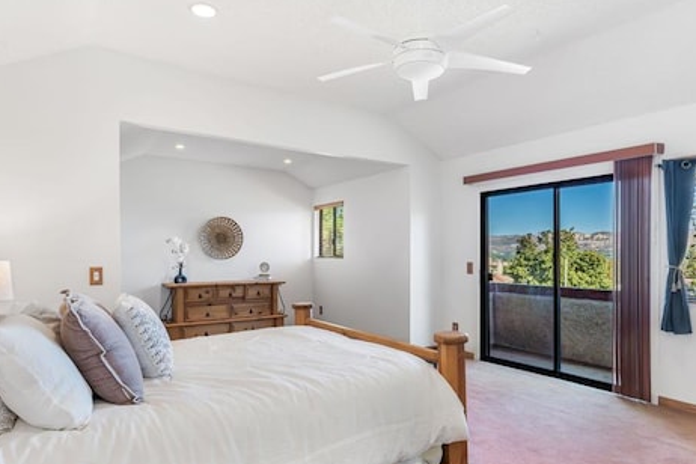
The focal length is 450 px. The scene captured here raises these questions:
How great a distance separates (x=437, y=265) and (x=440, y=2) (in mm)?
3273

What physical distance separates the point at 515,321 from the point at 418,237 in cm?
140

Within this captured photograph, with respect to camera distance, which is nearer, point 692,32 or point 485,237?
point 692,32

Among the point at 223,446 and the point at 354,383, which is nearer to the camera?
the point at 223,446

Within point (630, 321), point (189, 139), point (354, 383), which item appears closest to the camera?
point (354, 383)

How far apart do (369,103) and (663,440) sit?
360 cm

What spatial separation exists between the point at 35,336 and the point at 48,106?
213 cm

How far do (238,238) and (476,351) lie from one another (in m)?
3.39

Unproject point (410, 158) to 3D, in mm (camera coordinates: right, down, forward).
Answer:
(709, -810, 5117)

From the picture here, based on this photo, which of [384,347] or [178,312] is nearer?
[384,347]

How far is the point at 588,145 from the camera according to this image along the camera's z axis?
408cm

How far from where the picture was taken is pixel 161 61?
3.46 m

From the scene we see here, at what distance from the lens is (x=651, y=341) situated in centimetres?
358

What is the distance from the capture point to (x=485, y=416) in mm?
3321

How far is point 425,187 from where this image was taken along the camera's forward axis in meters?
5.27

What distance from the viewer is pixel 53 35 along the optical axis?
2813mm

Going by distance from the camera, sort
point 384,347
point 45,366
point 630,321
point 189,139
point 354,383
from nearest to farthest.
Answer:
1. point 45,366
2. point 354,383
3. point 384,347
4. point 630,321
5. point 189,139

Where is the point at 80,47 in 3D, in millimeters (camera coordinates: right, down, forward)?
(-1795, -1233, 3143)

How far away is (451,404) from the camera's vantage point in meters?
2.05

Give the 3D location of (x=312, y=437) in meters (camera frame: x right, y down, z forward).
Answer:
(-0.13, 0.78, 1.68)

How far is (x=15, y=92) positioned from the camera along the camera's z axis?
2955 millimetres

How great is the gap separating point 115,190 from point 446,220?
139 inches

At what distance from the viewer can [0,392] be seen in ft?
4.42
